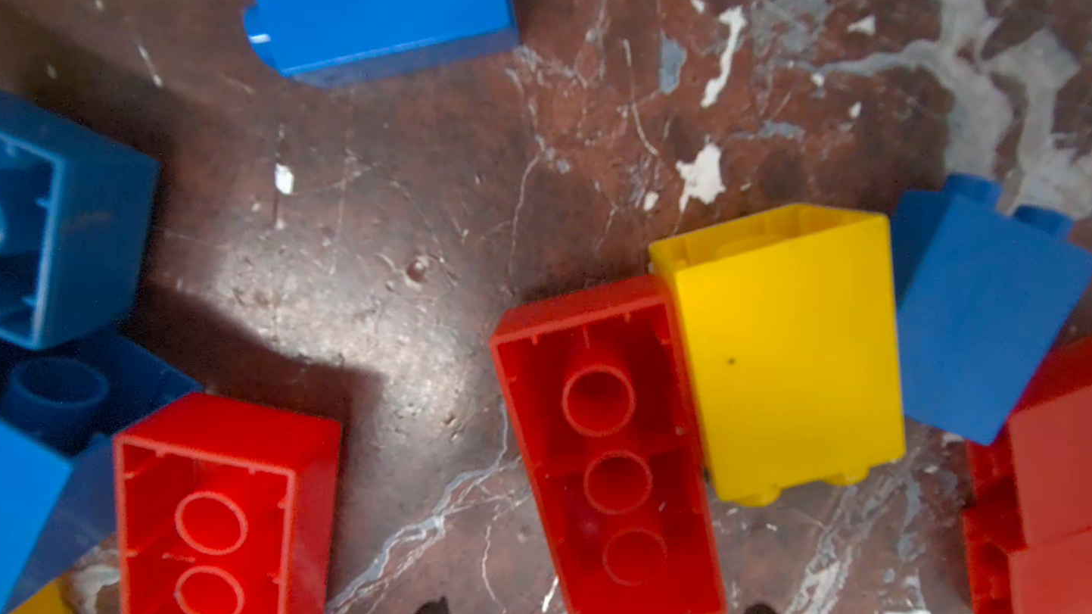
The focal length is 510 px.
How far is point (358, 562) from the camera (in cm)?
12.6
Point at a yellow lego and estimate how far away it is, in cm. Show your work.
Position in the image: (781, 282)
Opposite edges: (693, 379), (895, 323)
Apparent size = √((895 − 693)² + (379 − 323)²) = 210 px
Real size ≈ 3.2 cm
Depth = focal length × real size / apparent size = 510 × 3.2 / 210 = 7.8 cm
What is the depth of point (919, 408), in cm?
10.1
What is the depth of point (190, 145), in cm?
9.9
